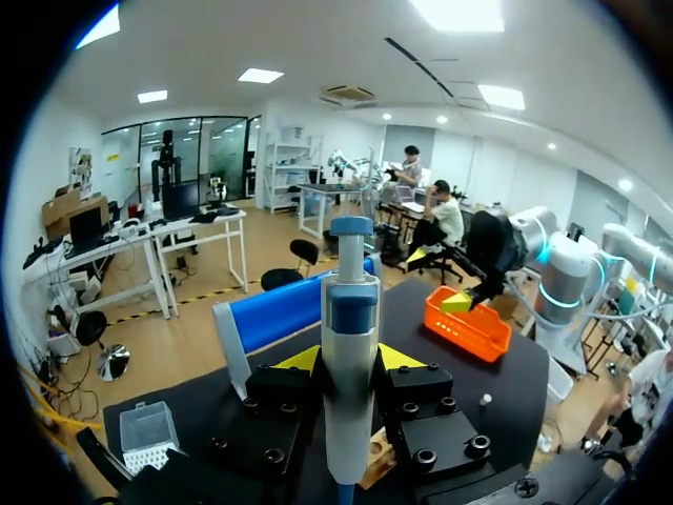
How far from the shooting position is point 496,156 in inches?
144.76

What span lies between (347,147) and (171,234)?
518.1 centimetres

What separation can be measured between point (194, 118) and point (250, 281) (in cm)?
460.5

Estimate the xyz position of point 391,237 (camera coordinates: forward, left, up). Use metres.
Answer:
(2.870, -0.589, 0.332)

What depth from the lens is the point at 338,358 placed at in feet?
0.289

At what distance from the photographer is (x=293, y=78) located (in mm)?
2628

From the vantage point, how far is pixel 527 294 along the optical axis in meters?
2.422

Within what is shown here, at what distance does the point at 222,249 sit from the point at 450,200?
2.888 m

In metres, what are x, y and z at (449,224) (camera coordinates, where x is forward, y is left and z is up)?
(2.319, -1.165, 0.431)

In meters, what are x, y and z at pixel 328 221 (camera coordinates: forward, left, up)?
(4.171, 0.340, 0.779)

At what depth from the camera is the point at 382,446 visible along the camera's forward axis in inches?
9.84

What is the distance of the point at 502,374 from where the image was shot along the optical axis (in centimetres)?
46.9

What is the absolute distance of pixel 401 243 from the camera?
326.1cm

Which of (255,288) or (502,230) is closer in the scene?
(502,230)

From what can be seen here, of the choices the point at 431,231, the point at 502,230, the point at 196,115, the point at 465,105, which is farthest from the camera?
the point at 196,115

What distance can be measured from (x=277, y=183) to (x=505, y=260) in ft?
15.082

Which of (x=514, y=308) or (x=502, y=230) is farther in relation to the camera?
(x=514, y=308)

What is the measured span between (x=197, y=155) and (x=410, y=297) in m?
5.619

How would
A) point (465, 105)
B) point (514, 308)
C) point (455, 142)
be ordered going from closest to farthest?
point (514, 308), point (465, 105), point (455, 142)

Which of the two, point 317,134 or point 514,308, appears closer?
point 514,308

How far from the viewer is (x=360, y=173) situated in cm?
273.9

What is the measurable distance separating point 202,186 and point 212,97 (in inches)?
87.16

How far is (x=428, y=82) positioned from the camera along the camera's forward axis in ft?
7.327
